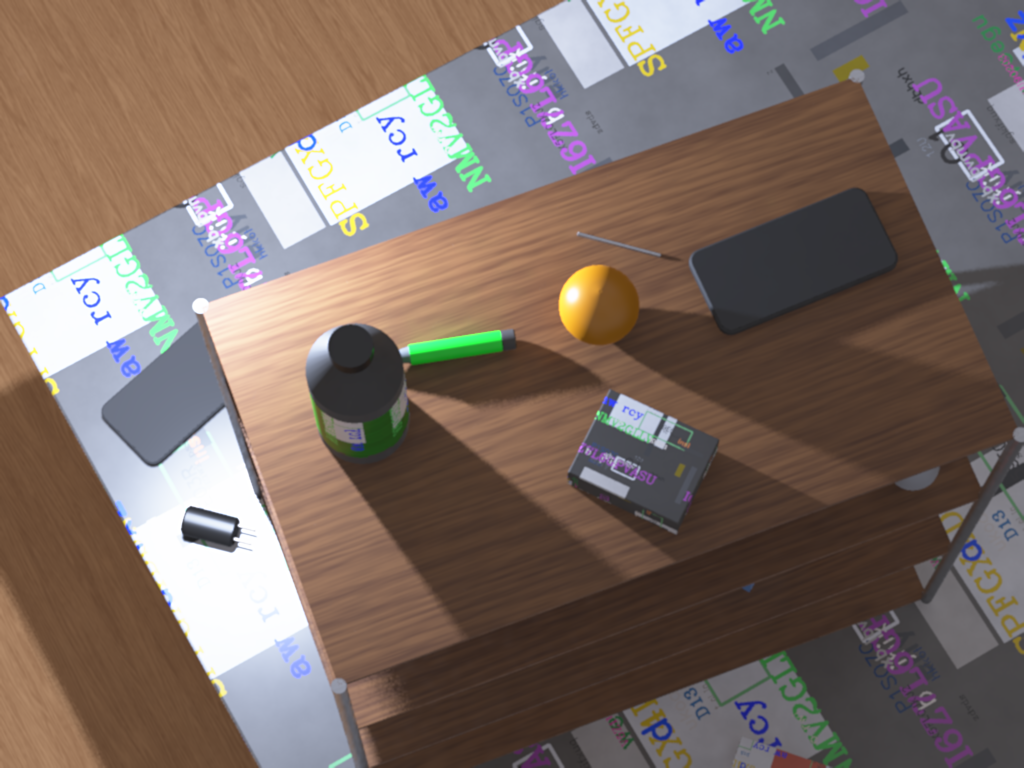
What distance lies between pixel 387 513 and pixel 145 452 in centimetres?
55.6

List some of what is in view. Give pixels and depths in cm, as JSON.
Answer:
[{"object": "ball", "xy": [599, 305], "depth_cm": 192.5}, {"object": "phone", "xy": [167, 400], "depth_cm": 245.3}]

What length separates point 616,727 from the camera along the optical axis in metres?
2.368

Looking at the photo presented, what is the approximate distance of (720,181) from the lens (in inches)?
79.29

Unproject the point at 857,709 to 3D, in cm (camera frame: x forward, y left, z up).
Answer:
(237.3, -29.7, -27.9)

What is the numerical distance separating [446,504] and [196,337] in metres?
0.598

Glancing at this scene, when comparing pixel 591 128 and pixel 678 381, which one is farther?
pixel 591 128

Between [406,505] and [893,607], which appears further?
[893,607]

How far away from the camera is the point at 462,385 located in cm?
196.5

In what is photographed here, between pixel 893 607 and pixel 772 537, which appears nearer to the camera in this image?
pixel 772 537

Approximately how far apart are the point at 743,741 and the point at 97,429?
0.632m

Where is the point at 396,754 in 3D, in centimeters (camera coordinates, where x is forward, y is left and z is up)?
(219.8, 9.2, -29.5)

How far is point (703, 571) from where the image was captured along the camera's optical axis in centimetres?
208.3

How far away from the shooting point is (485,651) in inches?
81.26

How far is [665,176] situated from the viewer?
79.34 inches

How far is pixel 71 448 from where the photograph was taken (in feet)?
10.329

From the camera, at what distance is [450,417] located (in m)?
1.957

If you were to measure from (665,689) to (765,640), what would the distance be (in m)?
0.097
